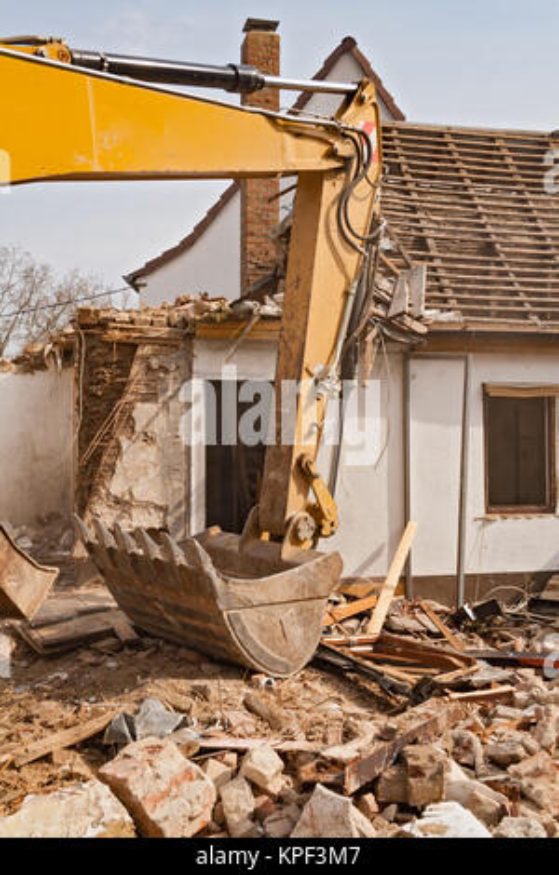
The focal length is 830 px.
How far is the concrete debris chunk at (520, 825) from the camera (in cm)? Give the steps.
Edge pixels: (493, 832), (547, 832)
Actual size ≈ 25.5 cm
Apparent size = 547 − 493 = 54 px
Distance = focal length × actual size ÷ apparent size = 830 × 25.5 ÷ 54 = 391.9 cm
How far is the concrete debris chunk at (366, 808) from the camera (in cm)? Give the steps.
Edge pixels: (357, 796), (376, 817)
Actual size ≈ 13.8 cm
Apparent size = √((376 − 357)² + (817 − 796)²) = 28 px
Distance = focal length × actual size ÷ apparent size = 830 × 13.8 ÷ 28 = 409.1 cm
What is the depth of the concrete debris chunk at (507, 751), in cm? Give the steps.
Edge pixels: (484, 753), (526, 753)
Actual size ≈ 24.1 cm
Apparent size = 526 − 484 = 42 px
Distance = focal length × actual size ÷ apparent size = 830 × 24.1 ÷ 42 = 476.3 cm
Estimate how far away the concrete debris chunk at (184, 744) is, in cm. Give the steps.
Edge pixels: (173, 732), (196, 754)
Actual size ≈ 18.3 cm
Apparent size = √((196 − 173)² + (754 − 732)²) = 32 px
Distance = focal length × actual size ÷ apparent size = 830 × 18.3 ÷ 32 = 474.7 cm
